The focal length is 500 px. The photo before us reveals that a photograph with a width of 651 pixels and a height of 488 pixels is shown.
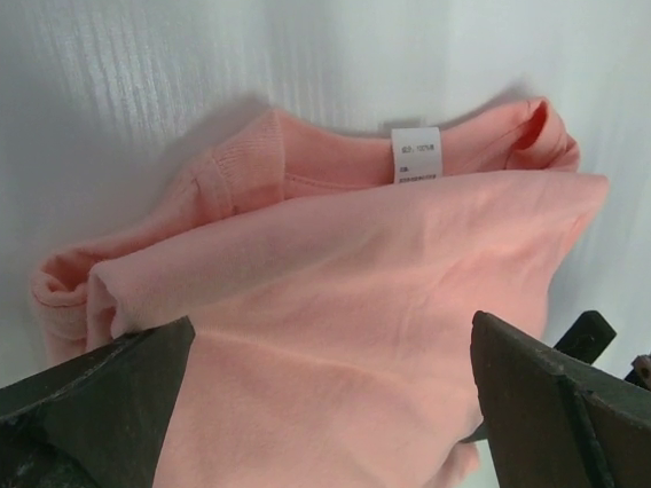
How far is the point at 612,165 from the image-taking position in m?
0.340

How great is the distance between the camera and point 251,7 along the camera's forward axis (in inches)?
5.34

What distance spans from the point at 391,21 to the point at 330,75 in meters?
0.031

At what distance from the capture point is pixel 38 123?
4.45 inches

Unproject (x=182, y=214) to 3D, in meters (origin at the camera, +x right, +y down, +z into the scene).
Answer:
(-0.039, -0.008, 0.137)

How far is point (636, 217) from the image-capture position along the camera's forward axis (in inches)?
16.48

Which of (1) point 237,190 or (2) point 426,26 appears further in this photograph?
(2) point 426,26

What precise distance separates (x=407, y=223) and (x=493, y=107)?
9.3 centimetres

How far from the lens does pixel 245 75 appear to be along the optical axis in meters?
0.142

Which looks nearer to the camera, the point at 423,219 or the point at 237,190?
the point at 237,190

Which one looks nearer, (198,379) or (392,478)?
(198,379)

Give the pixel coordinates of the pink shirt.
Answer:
(352, 278)

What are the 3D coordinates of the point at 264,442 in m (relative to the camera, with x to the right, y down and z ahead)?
(-0.021, 0.069, 0.170)

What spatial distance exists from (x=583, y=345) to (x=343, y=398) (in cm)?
19.1

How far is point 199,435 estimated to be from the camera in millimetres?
155

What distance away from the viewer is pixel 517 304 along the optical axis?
0.236 meters

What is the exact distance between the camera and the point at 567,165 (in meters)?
0.247

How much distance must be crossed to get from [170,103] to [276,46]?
0.036m
